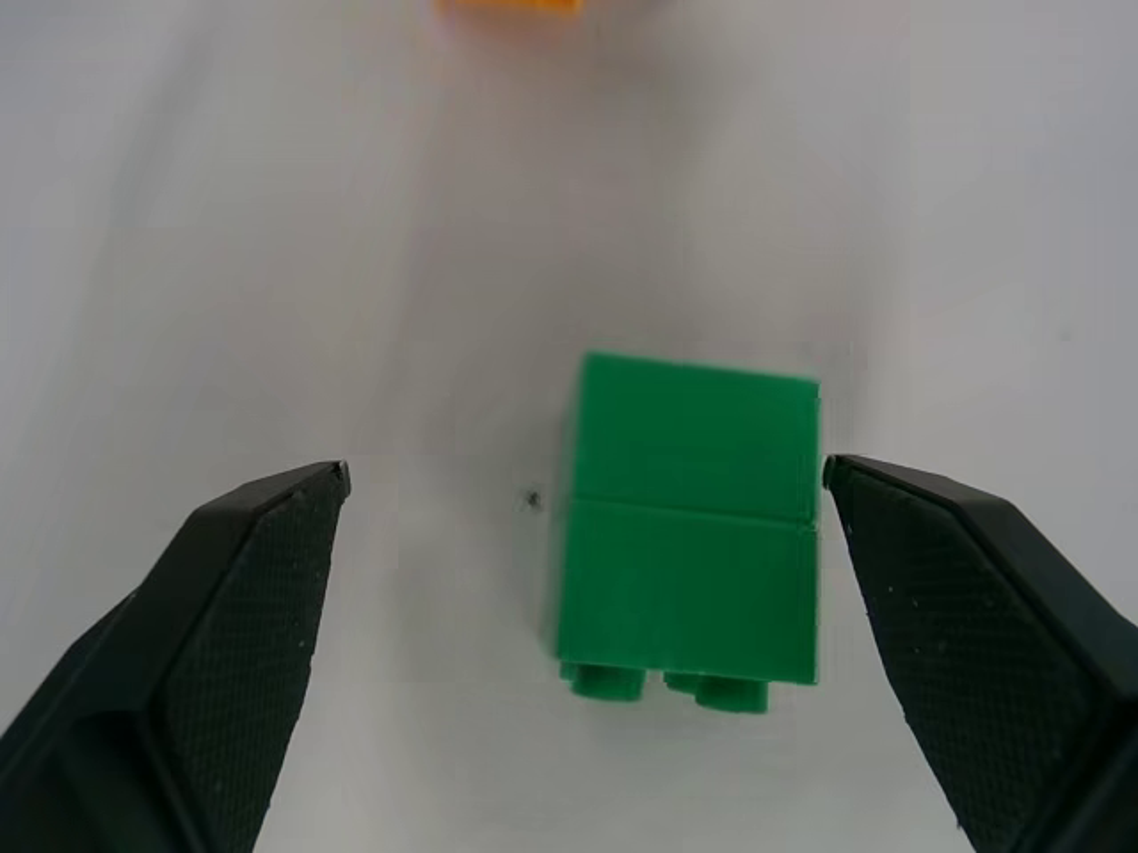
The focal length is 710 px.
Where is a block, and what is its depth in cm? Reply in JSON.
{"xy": [690, 539], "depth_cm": 9.1}
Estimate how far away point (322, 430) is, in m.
0.121
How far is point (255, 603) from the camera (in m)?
0.071
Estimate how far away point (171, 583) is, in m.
0.065
